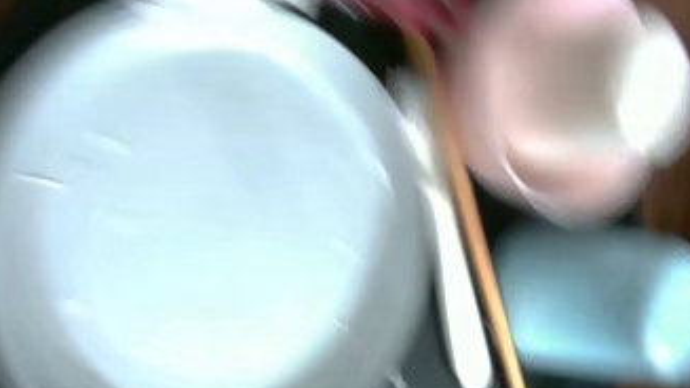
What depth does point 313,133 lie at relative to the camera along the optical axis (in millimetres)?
306

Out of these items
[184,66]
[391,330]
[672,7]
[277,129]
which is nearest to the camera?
[184,66]

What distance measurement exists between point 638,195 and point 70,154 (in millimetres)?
339

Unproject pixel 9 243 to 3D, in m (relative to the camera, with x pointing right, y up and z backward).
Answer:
(-0.119, -0.018, -0.240)

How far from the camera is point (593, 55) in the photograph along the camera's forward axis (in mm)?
303

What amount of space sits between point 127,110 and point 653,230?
34.2cm

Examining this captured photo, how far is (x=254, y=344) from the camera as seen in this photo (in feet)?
0.96

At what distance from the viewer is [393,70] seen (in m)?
0.33

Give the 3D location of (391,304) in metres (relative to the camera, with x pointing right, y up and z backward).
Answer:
(0.022, -0.053, -0.328)

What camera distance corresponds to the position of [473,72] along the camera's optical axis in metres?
0.32

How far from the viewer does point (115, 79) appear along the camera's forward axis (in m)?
0.26

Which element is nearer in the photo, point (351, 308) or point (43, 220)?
point (43, 220)

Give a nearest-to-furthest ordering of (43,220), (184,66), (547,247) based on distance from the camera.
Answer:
(43,220) → (184,66) → (547,247)

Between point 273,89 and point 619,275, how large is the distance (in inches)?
7.30

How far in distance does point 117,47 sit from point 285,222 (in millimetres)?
100

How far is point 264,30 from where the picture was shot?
288 mm

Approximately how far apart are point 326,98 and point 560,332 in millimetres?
167

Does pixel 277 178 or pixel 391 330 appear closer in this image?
pixel 277 178

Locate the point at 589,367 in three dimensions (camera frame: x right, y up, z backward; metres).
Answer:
(0.123, -0.088, -0.345)

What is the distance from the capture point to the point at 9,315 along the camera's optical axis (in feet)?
0.79

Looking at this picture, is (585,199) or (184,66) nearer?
(184,66)

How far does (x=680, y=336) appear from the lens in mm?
317

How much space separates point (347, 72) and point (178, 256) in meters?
0.11
